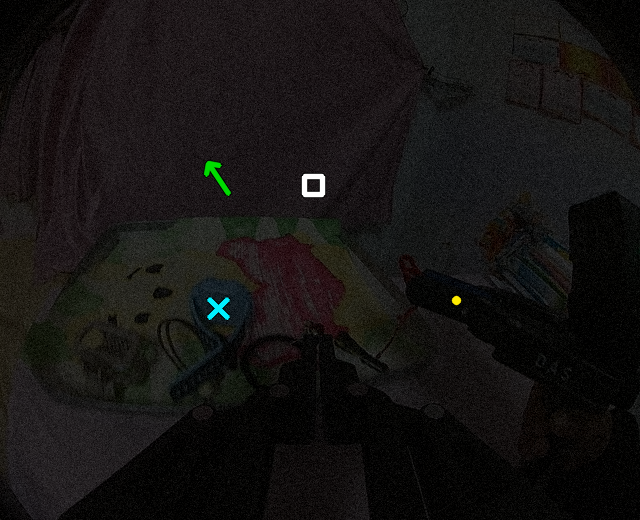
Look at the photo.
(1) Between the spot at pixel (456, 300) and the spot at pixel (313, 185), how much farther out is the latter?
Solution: 83.7 centimetres
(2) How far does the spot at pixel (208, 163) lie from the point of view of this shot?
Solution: 74.4 centimetres
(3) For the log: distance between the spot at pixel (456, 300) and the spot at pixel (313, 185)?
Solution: 92.9 centimetres
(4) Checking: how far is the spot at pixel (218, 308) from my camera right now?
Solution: 19.2 centimetres
